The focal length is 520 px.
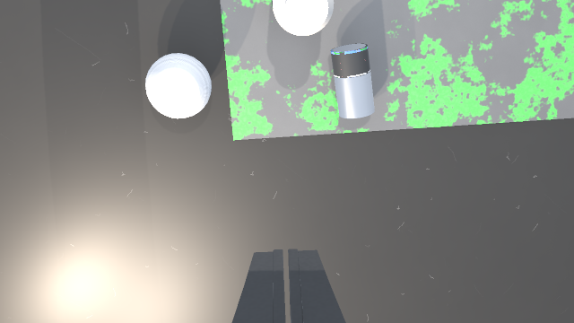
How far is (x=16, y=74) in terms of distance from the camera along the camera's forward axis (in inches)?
18.82

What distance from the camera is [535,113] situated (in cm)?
51.2

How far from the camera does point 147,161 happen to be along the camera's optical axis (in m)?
0.51

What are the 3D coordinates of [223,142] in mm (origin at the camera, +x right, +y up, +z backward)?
(-62, 19, -511)

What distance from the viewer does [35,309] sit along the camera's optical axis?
57.1cm

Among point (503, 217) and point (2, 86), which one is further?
point (503, 217)

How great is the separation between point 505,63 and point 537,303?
0.944 feet

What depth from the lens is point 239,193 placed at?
1.744 ft

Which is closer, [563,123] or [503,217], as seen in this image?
[563,123]

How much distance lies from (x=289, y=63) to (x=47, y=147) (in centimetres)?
24.5

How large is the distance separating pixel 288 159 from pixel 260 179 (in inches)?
1.39

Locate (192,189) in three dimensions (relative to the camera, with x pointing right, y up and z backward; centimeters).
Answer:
(-9.5, -2.8, -52.8)

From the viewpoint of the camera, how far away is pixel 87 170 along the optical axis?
0.52m

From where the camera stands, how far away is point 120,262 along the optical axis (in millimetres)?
554

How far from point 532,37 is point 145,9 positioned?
353 mm

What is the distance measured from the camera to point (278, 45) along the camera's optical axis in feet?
1.56

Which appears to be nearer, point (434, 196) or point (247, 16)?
point (247, 16)
